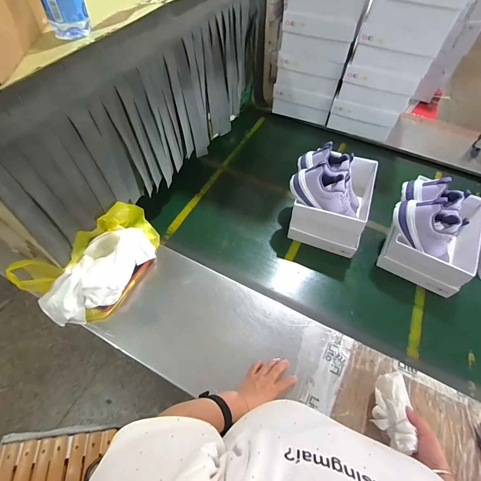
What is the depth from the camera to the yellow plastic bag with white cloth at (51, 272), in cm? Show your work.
Edges: (14, 285), (143, 209)
True span across the line of sight ≈ 35.0 cm
Span in the image = √((143 - 14)² + (285 - 209)²) = 150 px
Focal length ≈ 280 px
Depth = focal length · true span / span in the image = 280 · 35.0 / 150 = 65.3 cm
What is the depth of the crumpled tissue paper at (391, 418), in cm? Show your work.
Edges: (390, 372), (407, 455)
True span across the line of sight ≈ 15.9 cm
Span in the image = √((407 - 390)² + (455 - 372)²) = 85 px
Depth = focal length · true span / span in the image = 280 · 15.9 / 85 = 52.4 cm
